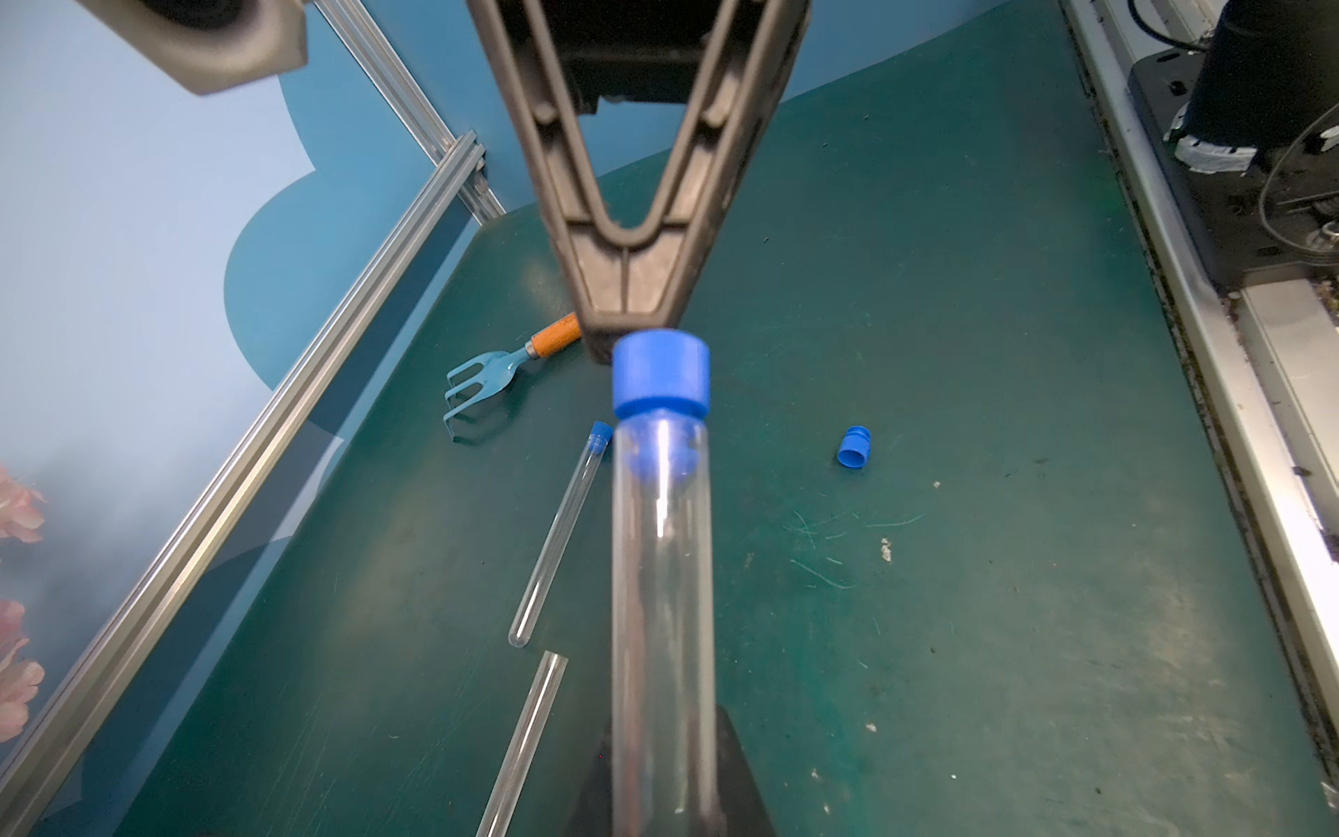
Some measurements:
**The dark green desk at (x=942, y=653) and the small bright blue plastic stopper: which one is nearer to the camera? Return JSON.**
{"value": "small bright blue plastic stopper"}

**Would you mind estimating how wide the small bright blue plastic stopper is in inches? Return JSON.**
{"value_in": 0.6}

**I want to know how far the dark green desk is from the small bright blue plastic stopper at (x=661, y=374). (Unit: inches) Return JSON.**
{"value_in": 8.0}

